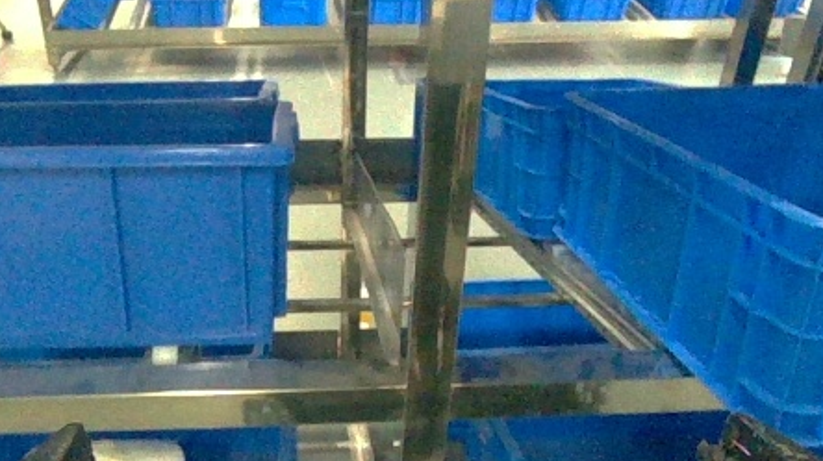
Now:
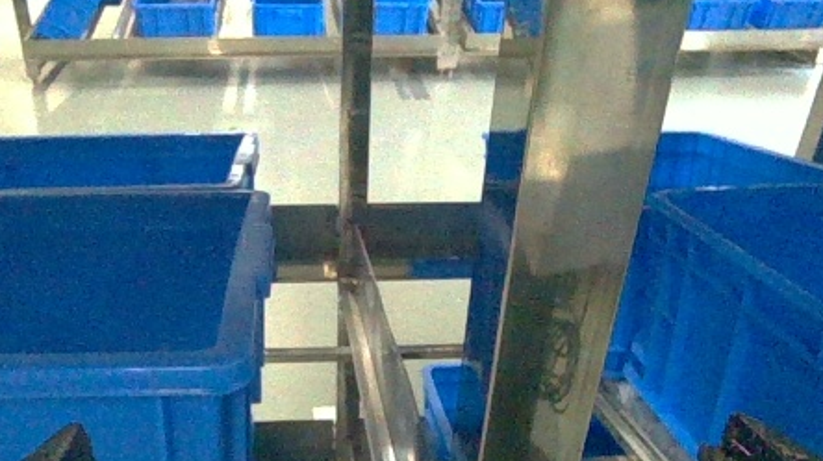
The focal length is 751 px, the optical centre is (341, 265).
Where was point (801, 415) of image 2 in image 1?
[651, 211]
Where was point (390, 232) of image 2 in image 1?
[384, 161]
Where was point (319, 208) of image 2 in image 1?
[326, 142]
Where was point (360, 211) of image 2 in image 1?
[359, 144]
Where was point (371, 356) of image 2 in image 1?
[369, 244]
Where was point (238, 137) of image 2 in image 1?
[259, 81]
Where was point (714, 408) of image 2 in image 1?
[608, 231]
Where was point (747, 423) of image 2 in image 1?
on the gripper
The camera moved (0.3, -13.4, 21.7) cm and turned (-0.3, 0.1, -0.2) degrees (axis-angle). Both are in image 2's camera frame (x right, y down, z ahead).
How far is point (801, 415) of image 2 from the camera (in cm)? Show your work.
Match in image 1: (651, 211)
Lens distortion: small
Without the rotation = (651, 211) rotated by (0.3, -0.1, 0.2) degrees = (650, 208)
Shift in y = 208 - 415 = -207 px
Pixels from centre = 208 - 265 = -57 px
Depth = (focal length * move down - pixels from centre * move ahead) / shift = (751 * (-13.4) - (-57) * 21.7) / (-207) = (-10063.4 - (-1236.9)) / (-207) = -8826.5 / (-207) = 42.6 cm
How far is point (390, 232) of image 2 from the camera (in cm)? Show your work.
Match in image 1: (384, 161)
Lens distortion: small
Without the rotation = (384, 161) rotated by (0.3, -0.1, 0.2) degrees = (383, 157)
Shift in y = 157 - 232 = -75 px
Pixels from centre = 157 - 265 = -108 px
Depth = (focal length * move down - pixels from centre * move ahead) / shift = (751 * (-13.4) - (-108) * 21.7) / (-75) = (-10063.4 - (-2343.6)) / (-75) = -7719.8 / (-75) = 102.9 cm
